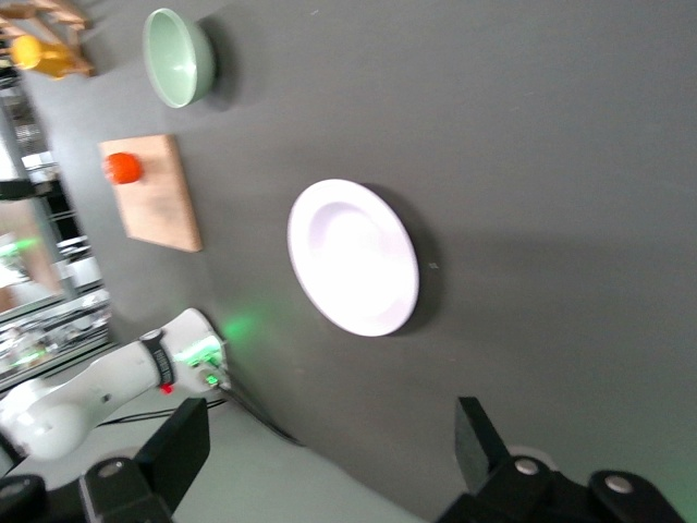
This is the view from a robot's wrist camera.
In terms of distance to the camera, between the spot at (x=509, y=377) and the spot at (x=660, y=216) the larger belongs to the spot at (x=509, y=377).
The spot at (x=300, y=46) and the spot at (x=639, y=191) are 16.3 inches apart.
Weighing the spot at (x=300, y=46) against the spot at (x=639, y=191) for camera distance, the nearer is the spot at (x=639, y=191).
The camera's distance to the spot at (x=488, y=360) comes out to 19.9 inches.
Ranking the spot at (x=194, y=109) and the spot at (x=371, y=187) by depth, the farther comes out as the spot at (x=194, y=109).
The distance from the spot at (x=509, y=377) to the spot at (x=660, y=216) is 9.5 inches.
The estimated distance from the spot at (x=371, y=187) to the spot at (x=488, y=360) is 10.0 inches.
